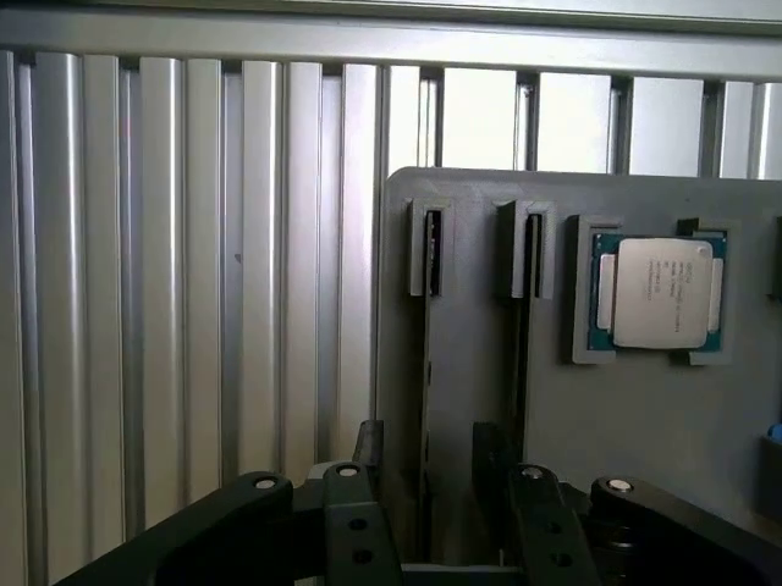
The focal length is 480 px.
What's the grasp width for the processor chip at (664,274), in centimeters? Approx. 3.8 cm.
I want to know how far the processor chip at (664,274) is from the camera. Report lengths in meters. Approx. 0.181 m.
